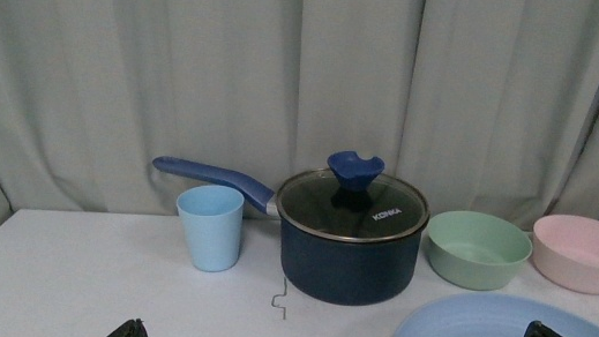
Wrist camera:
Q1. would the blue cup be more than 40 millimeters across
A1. yes

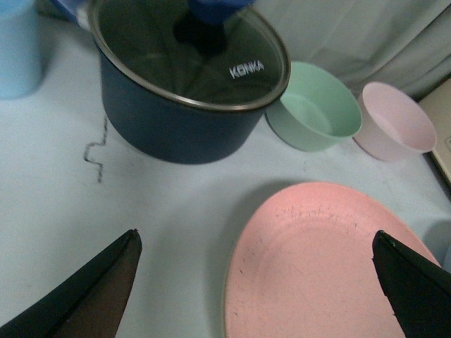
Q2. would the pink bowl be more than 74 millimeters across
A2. yes

